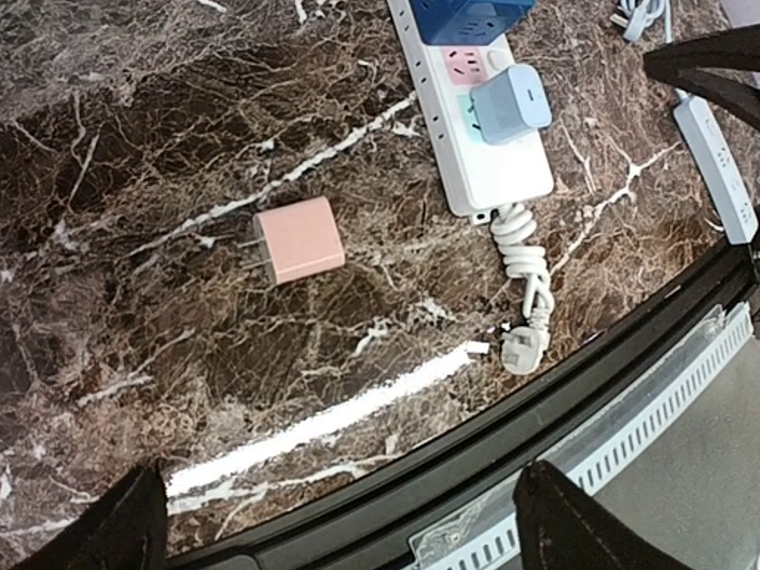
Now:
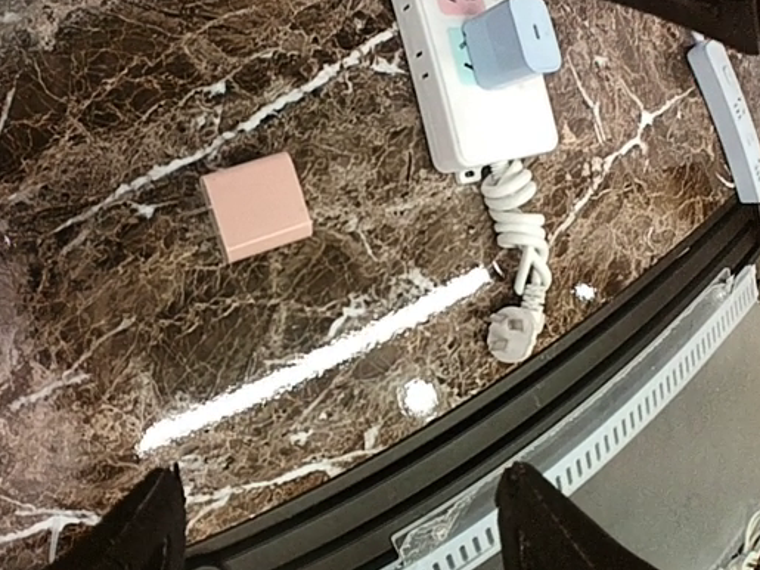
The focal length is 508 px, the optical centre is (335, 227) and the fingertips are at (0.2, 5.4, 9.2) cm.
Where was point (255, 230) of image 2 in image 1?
[298, 258]
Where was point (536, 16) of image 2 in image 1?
[530, 82]
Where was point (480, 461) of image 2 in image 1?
[488, 473]
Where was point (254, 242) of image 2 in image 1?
[297, 268]
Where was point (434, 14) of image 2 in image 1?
[446, 84]
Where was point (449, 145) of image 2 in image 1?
[462, 191]
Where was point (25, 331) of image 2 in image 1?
[98, 337]
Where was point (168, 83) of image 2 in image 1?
[227, 139]
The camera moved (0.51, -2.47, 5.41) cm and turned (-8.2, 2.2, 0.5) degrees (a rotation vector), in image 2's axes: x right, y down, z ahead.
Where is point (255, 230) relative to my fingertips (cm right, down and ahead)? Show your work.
In image 1: (298, 258)
Lens distortion: small
With the camera's turn undone = (298, 258) rotated by (8.2, -2.2, -0.5) degrees = (278, 186)
Shift in y = 186 - 230 = -44 px
Pixels from centre = 186 - 227 = -41 px
Depth = (focal length × move down - pixels from centre × move ahead) / shift = (508 × (-2.47) - (-41) × 5.41) / (-44) = (-1254.76 - (-221.81)) / (-44) = -1032.95 / (-44) = 23.5 cm
Right of the camera = (x - centre x) × depth / focal length = (255 - 335) × 23.5 / 508 = -3.7 cm
Down from the camera = (y - centre y) × depth / focal length = (230 - 227) × 23.5 / 508 = 0.1 cm
From the fingertips = (right, down, depth) - fingertips = (-3.7, 0.1, 23.5) - (0.2, 5.4, 9.2) = (-3.9, -5.3, 14.3) cm
Is that point where the fingertips would close? no
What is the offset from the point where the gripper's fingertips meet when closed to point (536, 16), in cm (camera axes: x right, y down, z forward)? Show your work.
In image 1: (530, 82)
Lens distortion: too large to triangulate
Depth by eye ≈ 22.8 cm
Right of the camera ≈ 10.2 cm
Down from the camera ≈ -10.7 cm
From the fingertips = (right, down, depth) - fingertips = (10.2, -10.7, 22.8) - (0.2, 5.4, 9.2) = (10.0, -16.1, 13.6) cm
Is that point where the fingertips would close? no
